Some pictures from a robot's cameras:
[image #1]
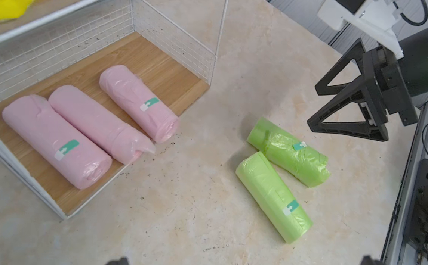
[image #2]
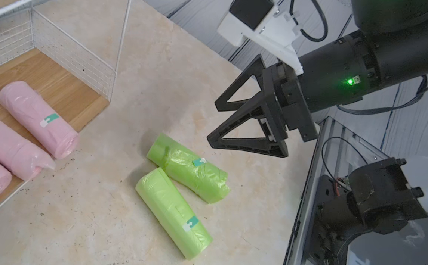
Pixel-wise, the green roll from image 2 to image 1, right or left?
Right.

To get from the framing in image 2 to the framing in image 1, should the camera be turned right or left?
Left.

